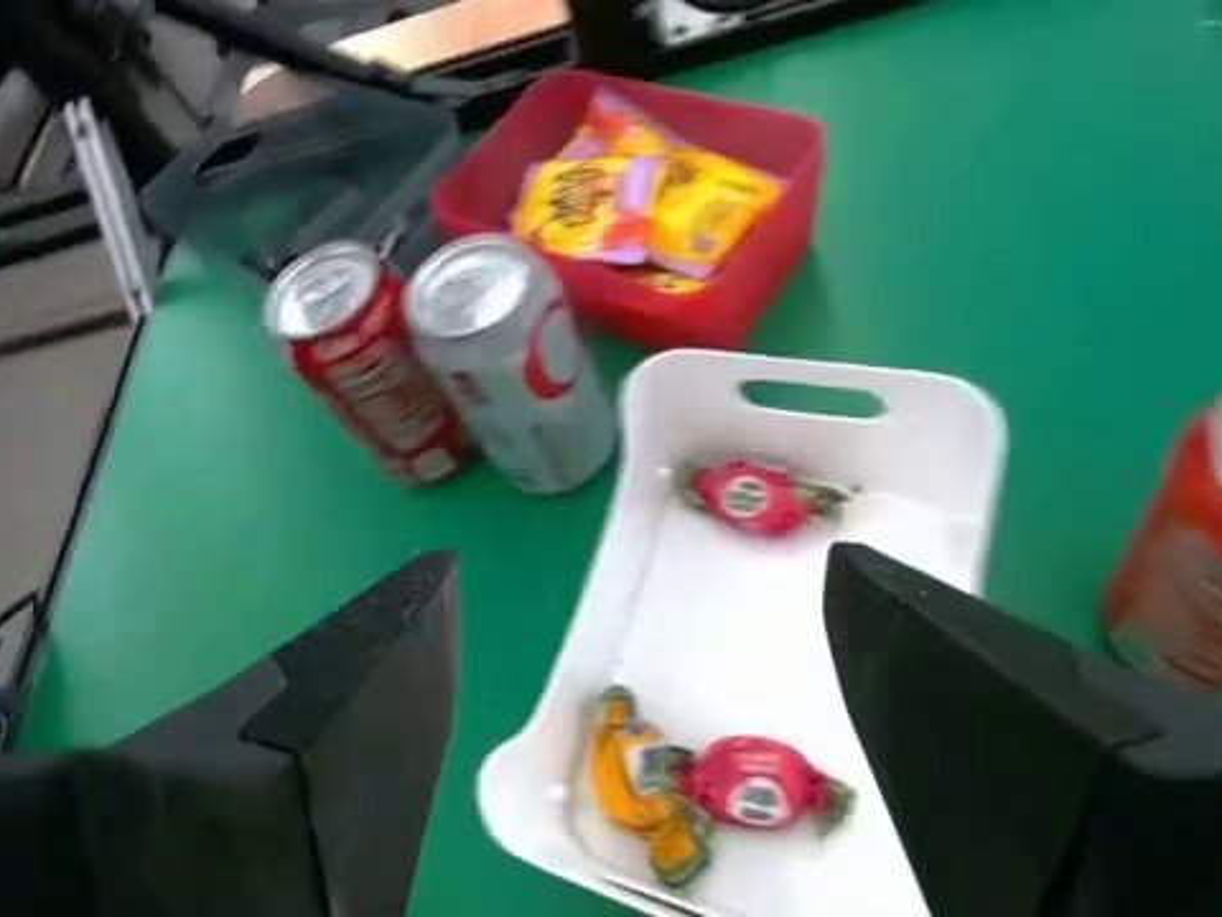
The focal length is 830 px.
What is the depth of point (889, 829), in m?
0.282
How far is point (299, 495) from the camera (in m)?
0.465
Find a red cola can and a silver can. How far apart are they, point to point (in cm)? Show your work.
Red cola can: at (334, 314), depth ≈ 34.3 cm
Silver can: at (502, 352), depth ≈ 32.2 cm
Offset across the image ≈ 7.4 cm
Depth offset = 34.3 - 32.2 = 2.1 cm
Total distance = sqrt(offset across the image^2 + depth offset^2) = sqrt(7.4^2 + 2.1^2) = 7.7 cm
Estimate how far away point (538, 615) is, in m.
0.381
